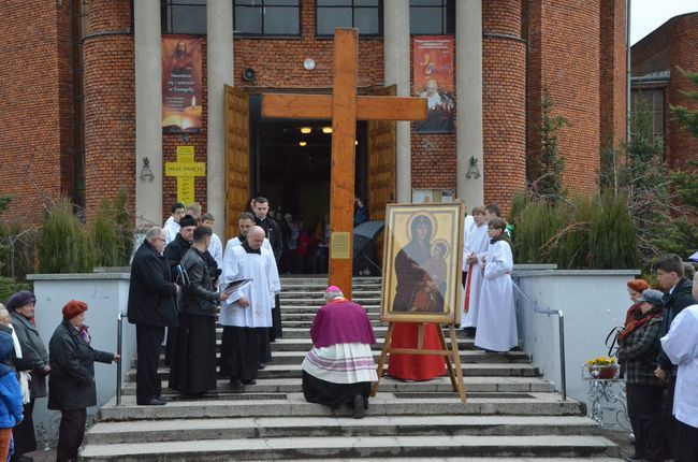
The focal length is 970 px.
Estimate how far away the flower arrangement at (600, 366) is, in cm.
1080.5
